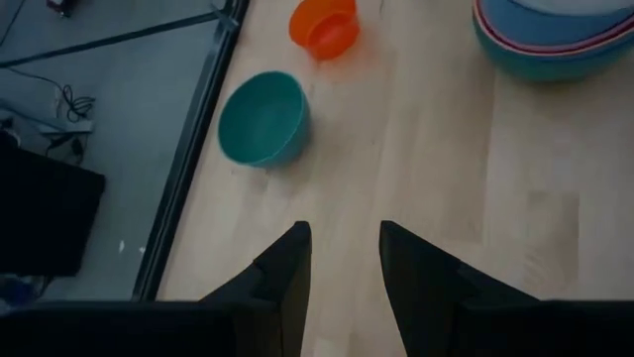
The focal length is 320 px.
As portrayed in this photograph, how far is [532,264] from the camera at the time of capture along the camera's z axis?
333mm

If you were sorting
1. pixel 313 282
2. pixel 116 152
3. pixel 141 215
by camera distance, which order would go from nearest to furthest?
pixel 313 282, pixel 141 215, pixel 116 152

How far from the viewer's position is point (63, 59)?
2.987 meters

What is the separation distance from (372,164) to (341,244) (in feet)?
0.388

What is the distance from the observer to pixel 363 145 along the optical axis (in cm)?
46.2

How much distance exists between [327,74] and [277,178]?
19.1 centimetres

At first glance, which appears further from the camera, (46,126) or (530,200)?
(46,126)

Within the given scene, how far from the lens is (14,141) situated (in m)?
2.501

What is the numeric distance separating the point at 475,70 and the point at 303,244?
0.432 meters

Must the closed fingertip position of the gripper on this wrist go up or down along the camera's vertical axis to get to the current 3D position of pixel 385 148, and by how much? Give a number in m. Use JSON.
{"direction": "up", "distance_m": 0.066}

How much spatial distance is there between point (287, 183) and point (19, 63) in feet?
14.797

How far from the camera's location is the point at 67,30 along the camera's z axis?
3174 mm

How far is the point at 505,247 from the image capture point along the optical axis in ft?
1.143

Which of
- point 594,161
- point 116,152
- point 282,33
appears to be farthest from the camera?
point 116,152

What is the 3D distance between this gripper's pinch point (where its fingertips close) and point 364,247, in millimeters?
316

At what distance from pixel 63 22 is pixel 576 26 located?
4415 millimetres

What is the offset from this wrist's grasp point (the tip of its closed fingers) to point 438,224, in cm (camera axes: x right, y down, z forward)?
(13.3, 3.2, 27.6)

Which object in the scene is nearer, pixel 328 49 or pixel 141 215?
pixel 328 49

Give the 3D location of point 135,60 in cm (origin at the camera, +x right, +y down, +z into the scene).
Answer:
(-140.8, -92.4, 242.7)

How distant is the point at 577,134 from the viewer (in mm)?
351

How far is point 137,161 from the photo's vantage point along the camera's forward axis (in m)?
2.024

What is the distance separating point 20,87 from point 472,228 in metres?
4.130

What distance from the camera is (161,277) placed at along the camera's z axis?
0.552 metres

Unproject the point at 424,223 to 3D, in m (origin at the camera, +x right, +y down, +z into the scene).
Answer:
(0.128, 0.051, 0.392)

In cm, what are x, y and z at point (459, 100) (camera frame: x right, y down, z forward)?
(18.4, -10.8, 42.2)

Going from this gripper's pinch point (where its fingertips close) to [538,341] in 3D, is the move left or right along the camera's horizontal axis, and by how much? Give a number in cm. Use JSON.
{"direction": "right", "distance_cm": 1.8}

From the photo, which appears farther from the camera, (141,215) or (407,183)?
(141,215)
